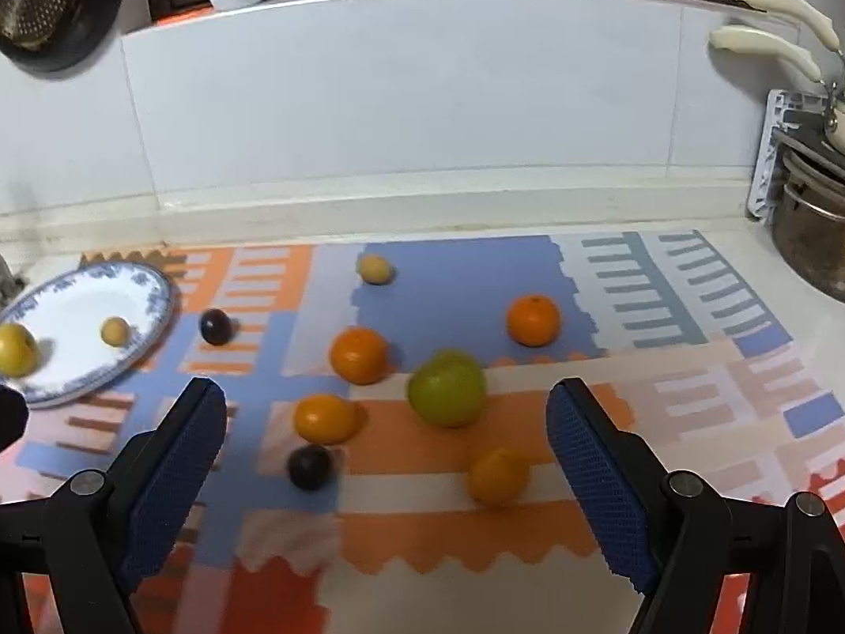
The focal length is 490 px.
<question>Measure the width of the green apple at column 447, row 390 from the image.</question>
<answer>Approximately 1.8 inches.</answer>
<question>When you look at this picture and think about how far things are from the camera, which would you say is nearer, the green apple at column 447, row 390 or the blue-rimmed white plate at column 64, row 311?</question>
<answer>The green apple.</answer>
